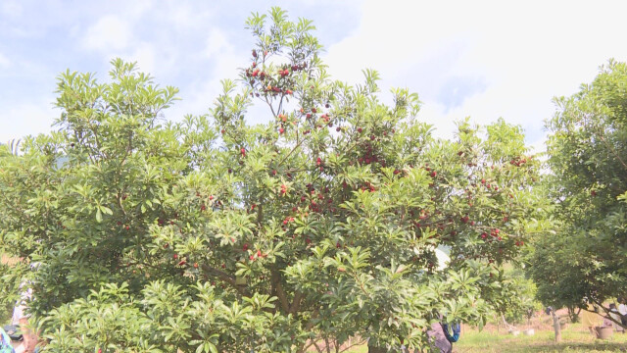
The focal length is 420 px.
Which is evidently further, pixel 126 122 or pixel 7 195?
pixel 7 195

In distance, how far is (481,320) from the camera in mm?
5605

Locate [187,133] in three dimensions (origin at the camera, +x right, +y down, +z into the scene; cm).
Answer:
(-217, -74, 733)

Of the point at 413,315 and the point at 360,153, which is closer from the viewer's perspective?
the point at 413,315

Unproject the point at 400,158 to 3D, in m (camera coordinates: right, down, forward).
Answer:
(1.33, -0.28, 6.51)

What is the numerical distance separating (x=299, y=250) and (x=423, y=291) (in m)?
1.92

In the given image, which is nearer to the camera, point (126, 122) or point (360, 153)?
point (126, 122)

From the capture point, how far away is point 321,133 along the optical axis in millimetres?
6402

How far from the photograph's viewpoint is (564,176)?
38.7 ft

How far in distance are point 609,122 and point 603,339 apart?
17.1 m

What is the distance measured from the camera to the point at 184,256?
6062mm

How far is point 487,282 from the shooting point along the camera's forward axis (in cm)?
639

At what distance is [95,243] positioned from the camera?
554 cm

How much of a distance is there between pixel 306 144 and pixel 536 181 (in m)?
5.27

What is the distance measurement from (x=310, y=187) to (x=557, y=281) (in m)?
12.5

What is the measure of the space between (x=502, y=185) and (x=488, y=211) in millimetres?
447

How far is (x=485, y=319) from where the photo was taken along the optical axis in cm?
566

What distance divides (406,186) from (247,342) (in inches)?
116

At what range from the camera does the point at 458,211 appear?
20.5 ft

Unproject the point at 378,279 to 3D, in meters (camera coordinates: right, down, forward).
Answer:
(0.78, 1.24, 5.11)

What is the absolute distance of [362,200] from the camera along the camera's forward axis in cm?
521
